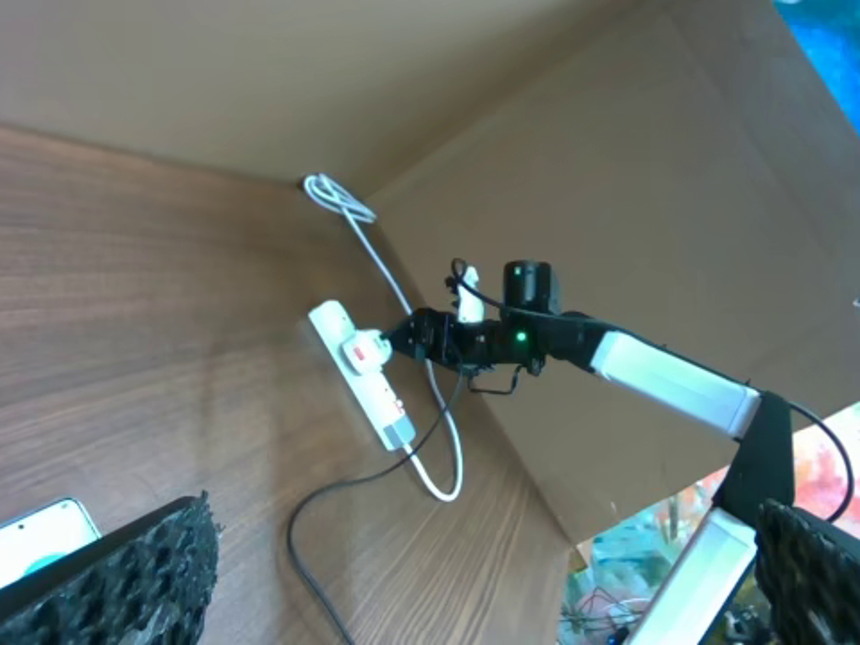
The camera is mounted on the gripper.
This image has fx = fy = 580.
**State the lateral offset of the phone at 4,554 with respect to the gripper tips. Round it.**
Around 10 inches to the left.

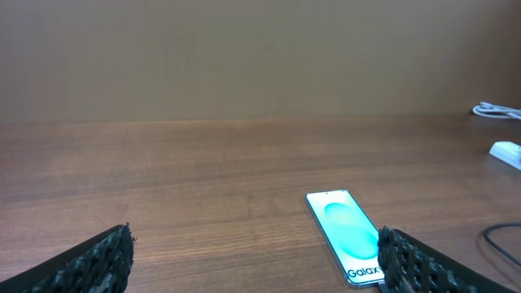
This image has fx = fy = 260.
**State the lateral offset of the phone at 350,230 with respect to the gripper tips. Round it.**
Around 4 inches to the right.

